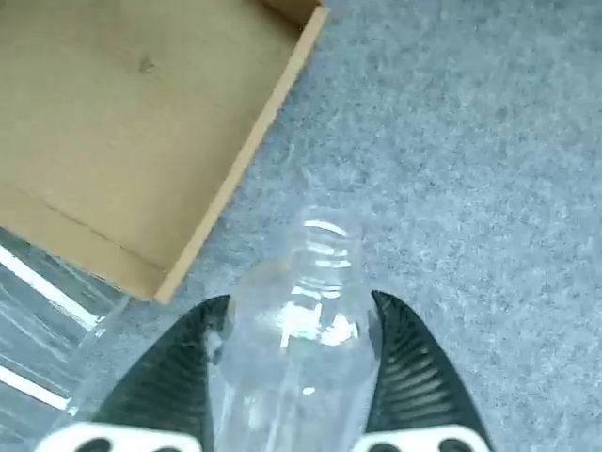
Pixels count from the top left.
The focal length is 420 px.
Q: What distance separates point (551, 180) from the camera?
[1] 23.9 cm
[2] 12.3 cm
[3] 89.9 cm
[4] 46.3 cm
A: [1]
Q: When you look at this picture and think about how far things are from the camera, which would you say is nearer, point (142, 63) or point (560, 301)?
[1] point (560, 301)
[2] point (142, 63)
A: [2]
Q: Distance of point (107, 220) from the lens?
[1] 14.2 cm
[2] 22.8 cm
A: [2]
Q: How far off is point (445, 134) from whoever took this picture?
[1] 36.5 cm
[2] 23.1 cm
[3] 14.7 cm
A: [2]
Q: Camera distance of point (197, 209)?
[1] 23.0 cm
[2] 10.8 cm
A: [1]
Q: please estimate depth for point (314, 185)
[1] 56.0 cm
[2] 23.2 cm
[3] 36.0 cm
[4] 14.9 cm
A: [2]
Q: In three-dimensional space, how far apart are point (560, 301) and point (314, 185)?
[1] 16.0 cm
[2] 31.3 cm
A: [1]
